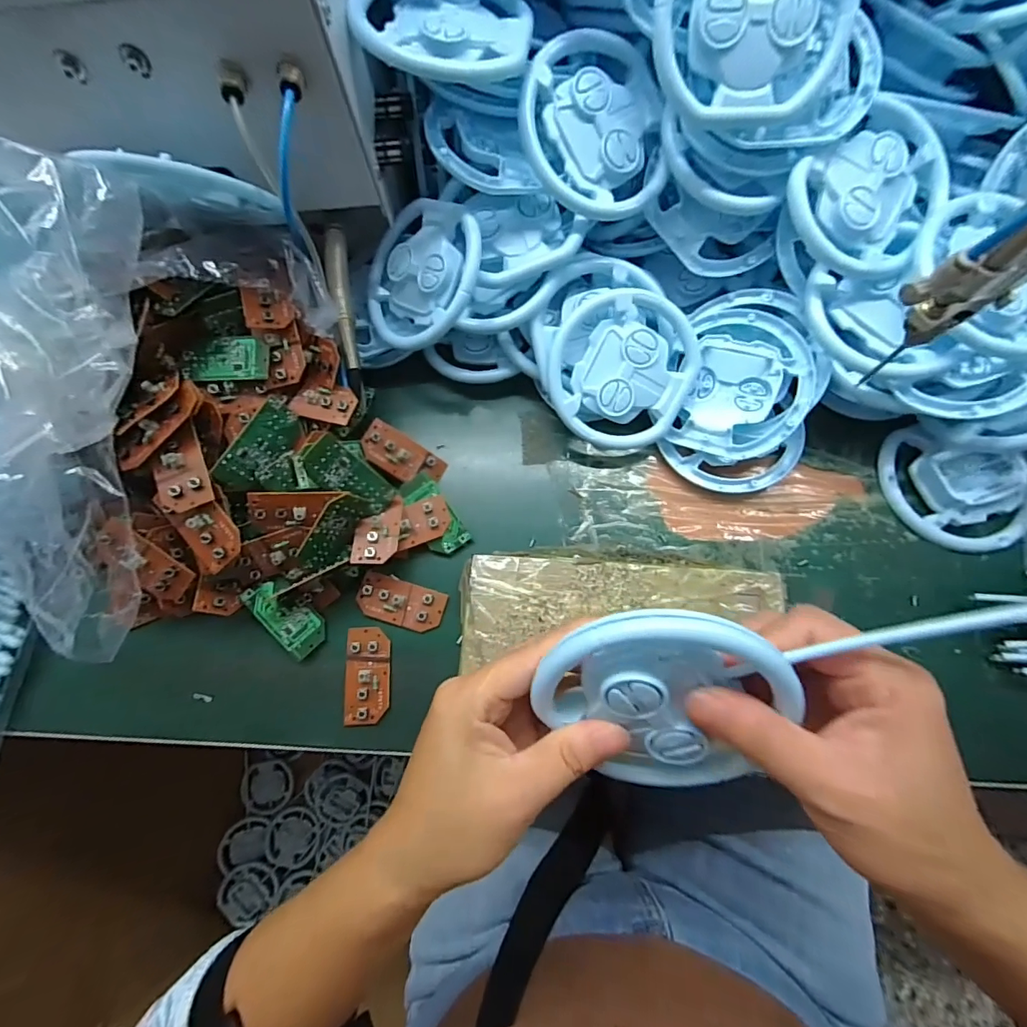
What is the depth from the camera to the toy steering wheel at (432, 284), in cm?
32.9
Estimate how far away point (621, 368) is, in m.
0.324
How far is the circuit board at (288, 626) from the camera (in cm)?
32.1
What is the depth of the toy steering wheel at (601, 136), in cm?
29.8
